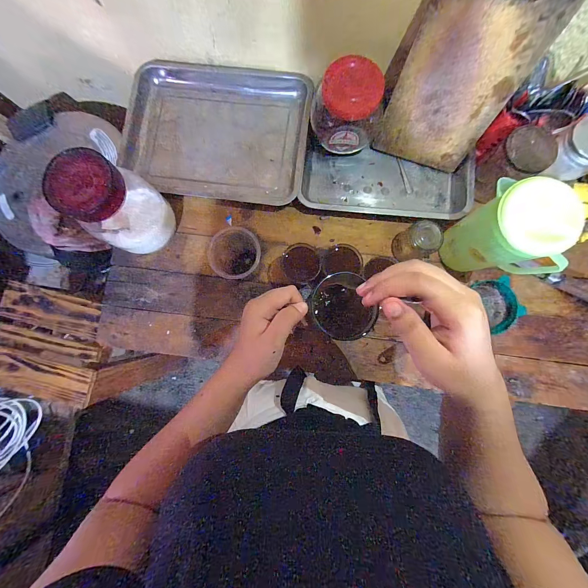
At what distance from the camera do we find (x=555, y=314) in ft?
1.794

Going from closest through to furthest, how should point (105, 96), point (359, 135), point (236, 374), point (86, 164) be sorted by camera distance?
point (236, 374)
point (86, 164)
point (359, 135)
point (105, 96)

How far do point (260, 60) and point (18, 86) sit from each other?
76.9cm

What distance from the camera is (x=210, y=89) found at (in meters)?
0.625

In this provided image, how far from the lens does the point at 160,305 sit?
582mm

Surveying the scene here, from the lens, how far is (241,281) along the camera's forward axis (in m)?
0.579

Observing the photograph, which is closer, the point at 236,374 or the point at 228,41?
the point at 236,374

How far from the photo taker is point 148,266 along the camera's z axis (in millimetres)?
585

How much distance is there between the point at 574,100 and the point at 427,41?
0.812ft

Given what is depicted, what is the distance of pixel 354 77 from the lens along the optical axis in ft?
1.514

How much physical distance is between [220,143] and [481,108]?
50.4cm

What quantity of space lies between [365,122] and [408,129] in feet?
0.324

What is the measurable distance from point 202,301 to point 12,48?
0.810m

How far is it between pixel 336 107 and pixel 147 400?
94.8cm

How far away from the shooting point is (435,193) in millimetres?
579

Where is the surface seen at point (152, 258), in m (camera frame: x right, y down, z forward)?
(-0.303, -0.075, 0.585)

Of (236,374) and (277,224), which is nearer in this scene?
(236,374)

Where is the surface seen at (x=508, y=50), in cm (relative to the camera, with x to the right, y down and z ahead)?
(31.5, -35.6, 40.2)

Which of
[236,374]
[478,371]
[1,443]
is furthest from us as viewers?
[1,443]

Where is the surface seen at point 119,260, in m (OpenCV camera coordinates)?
(-0.370, -0.070, 0.582)

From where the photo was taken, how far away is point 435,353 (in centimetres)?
20.0

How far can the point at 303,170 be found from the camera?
1.830ft
